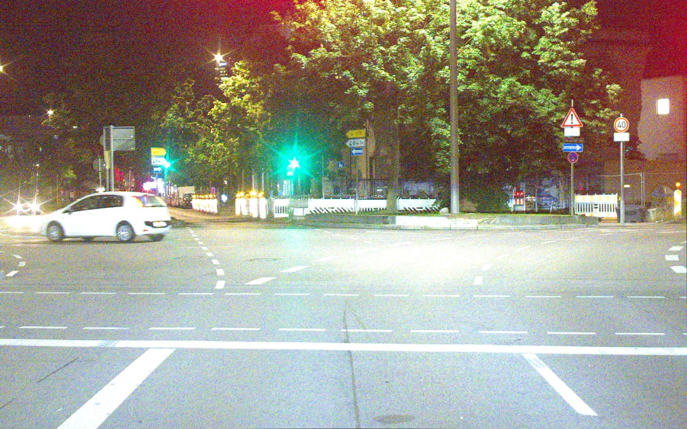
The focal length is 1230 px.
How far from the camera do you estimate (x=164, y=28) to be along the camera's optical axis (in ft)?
222

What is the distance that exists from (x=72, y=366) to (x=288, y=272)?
1173 cm

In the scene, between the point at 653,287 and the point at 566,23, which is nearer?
the point at 653,287

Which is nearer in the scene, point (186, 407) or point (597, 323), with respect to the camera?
point (186, 407)

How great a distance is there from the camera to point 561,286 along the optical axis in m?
18.6

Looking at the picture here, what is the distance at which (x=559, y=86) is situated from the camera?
2038 inches

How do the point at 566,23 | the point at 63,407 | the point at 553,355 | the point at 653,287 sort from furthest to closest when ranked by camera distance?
the point at 566,23 → the point at 653,287 → the point at 553,355 → the point at 63,407

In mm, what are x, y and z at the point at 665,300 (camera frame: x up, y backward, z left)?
(-1210, -16582, -4389)

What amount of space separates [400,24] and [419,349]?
35495mm

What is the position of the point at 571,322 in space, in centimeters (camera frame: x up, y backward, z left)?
(-127, -1397, -263)

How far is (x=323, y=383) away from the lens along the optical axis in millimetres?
9550

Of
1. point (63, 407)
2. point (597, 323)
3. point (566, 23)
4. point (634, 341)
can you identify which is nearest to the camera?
point (63, 407)

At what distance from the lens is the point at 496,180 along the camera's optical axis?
51159mm

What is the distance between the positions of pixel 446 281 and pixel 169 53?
4864 centimetres

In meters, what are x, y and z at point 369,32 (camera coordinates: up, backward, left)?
(6.94, -48.20, -1.11)

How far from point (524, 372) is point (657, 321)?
14.1ft

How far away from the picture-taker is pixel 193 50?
221 ft

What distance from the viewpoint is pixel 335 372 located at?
1013cm

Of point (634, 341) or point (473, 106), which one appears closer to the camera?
point (634, 341)

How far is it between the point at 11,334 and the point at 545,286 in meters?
8.81

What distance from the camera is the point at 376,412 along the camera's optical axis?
28.0 ft

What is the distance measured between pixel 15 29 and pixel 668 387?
12999 millimetres

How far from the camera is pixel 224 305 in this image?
15830 millimetres
